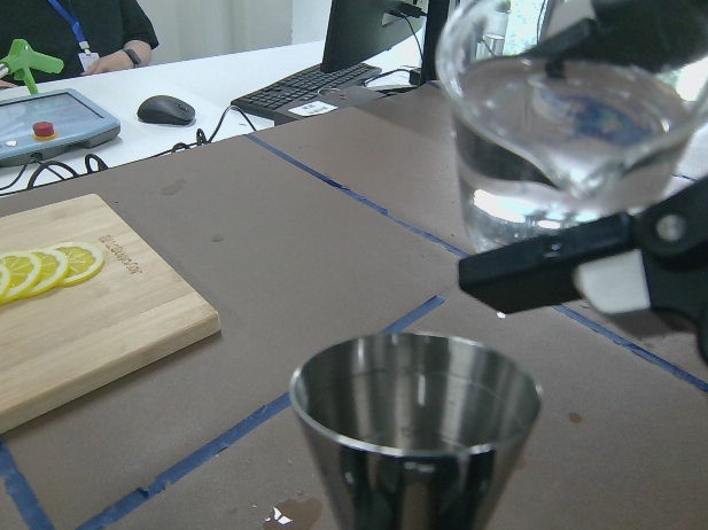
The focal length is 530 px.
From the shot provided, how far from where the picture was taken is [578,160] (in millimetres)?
168

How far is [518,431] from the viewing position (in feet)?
0.626

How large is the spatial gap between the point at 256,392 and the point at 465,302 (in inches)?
7.84

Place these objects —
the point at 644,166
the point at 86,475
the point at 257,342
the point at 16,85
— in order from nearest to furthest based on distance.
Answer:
the point at 644,166
the point at 86,475
the point at 257,342
the point at 16,85

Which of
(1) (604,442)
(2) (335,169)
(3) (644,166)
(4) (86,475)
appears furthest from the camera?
(2) (335,169)

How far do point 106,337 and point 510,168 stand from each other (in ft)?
1.022

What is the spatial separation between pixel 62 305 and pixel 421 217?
35.3 cm

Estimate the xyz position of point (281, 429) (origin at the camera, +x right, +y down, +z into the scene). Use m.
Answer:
(-0.046, 0.106, 0.343)

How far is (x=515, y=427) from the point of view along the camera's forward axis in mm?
198

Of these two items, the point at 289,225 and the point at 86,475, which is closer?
the point at 86,475

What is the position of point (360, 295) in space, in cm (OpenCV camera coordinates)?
(0.6, 2.6, 46.3)

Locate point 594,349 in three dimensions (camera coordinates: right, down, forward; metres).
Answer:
(0.193, 0.068, 0.426)

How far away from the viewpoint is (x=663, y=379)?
1.323 ft

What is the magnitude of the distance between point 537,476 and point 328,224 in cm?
31.9

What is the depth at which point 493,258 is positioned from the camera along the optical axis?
0.453 ft

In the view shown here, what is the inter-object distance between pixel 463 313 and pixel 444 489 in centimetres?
29.1

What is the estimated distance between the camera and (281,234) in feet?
1.750

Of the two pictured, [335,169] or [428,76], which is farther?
[428,76]

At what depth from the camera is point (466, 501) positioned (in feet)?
0.569

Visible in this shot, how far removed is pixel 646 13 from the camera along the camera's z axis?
0.166 meters

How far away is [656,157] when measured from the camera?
0.169 metres

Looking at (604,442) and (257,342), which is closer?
(604,442)

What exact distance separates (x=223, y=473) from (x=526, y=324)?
26.7 cm
